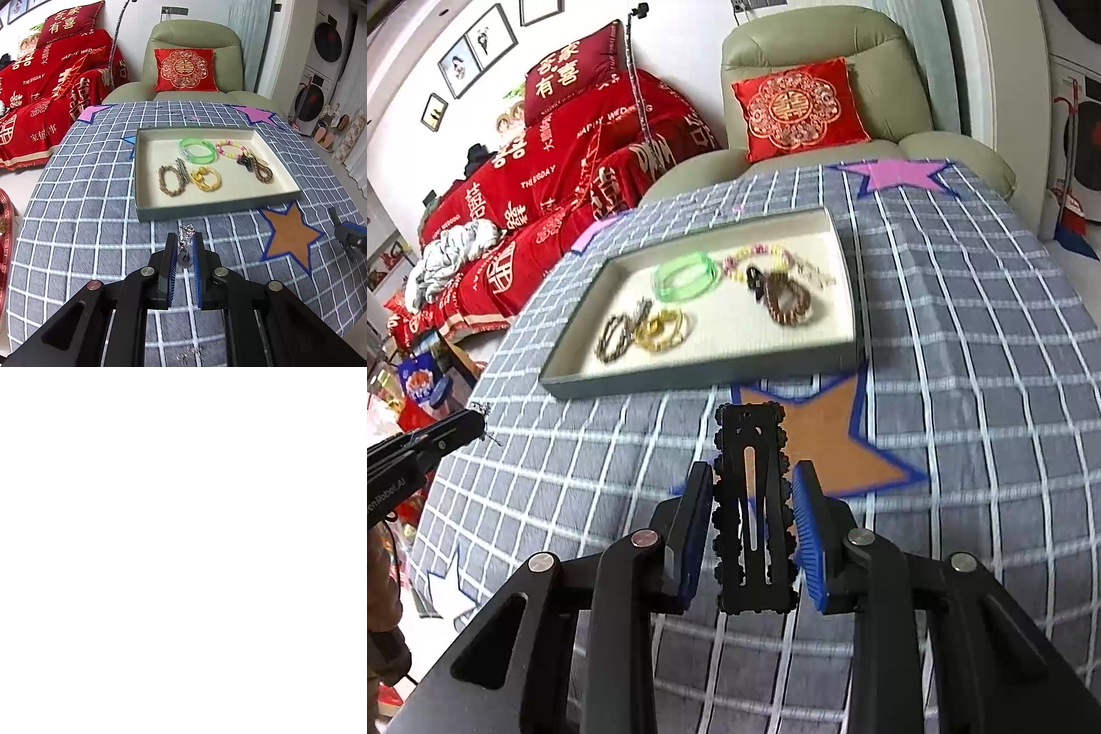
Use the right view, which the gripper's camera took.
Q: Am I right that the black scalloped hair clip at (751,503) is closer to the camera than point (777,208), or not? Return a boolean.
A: True
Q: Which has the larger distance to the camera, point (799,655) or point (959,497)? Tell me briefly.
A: Looks like point (959,497).
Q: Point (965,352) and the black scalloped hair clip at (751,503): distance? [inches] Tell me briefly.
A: 8.1in or so.
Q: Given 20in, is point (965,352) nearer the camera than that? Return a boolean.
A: True
